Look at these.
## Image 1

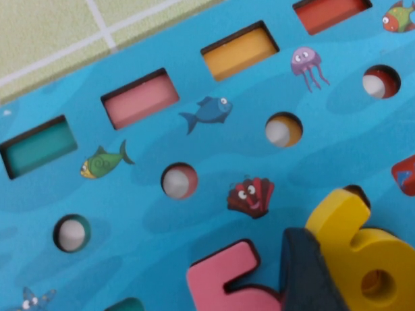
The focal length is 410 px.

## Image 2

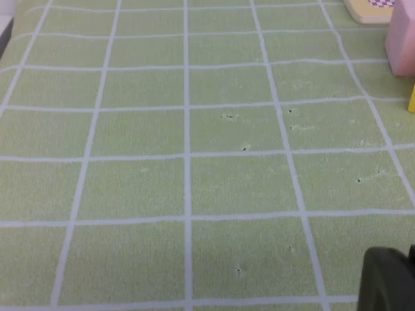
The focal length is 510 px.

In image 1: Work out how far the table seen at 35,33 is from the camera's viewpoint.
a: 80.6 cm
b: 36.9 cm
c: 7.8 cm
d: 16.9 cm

d

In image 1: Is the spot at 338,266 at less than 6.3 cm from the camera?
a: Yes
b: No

b

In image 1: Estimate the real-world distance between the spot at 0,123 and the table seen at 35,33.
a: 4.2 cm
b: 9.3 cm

a

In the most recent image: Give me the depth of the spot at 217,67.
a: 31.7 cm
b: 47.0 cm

a

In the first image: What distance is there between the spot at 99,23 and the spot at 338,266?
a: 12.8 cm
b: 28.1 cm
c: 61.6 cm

a

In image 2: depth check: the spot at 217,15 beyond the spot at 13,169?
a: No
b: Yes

b

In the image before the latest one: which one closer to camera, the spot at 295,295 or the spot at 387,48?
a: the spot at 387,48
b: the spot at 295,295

b

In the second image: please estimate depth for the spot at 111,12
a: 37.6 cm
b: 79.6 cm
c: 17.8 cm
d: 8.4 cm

a

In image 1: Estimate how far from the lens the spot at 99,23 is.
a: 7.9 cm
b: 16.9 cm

b

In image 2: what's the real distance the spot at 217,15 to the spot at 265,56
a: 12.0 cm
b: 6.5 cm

b

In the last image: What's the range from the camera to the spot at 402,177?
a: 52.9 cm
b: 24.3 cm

b

